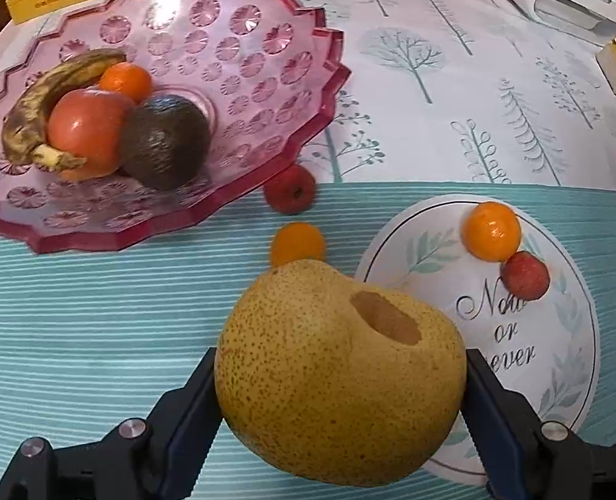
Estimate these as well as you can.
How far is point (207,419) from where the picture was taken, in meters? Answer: 0.090m
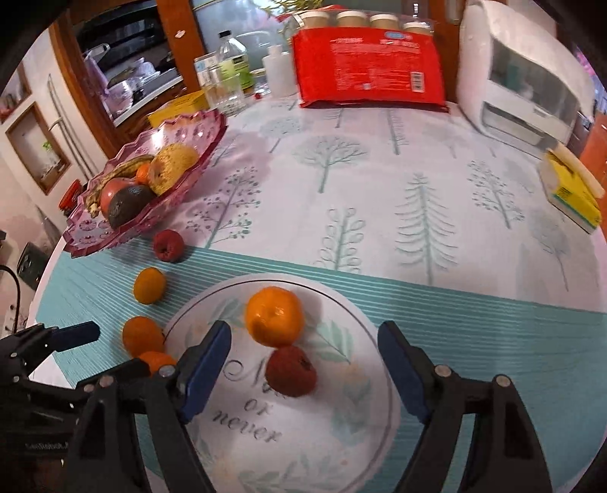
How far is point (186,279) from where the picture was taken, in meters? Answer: 0.202m
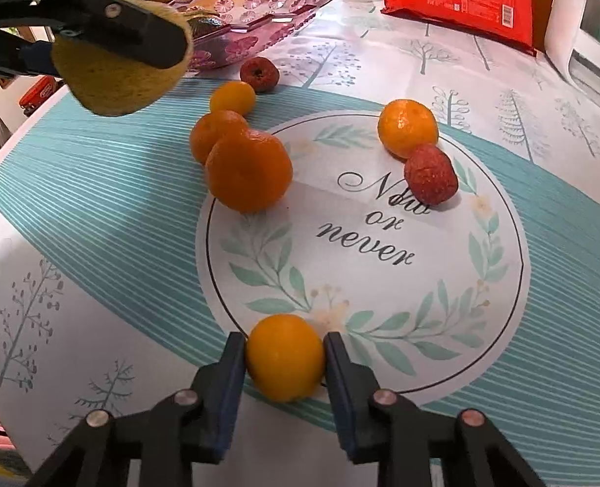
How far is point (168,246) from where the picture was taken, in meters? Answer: 0.163m
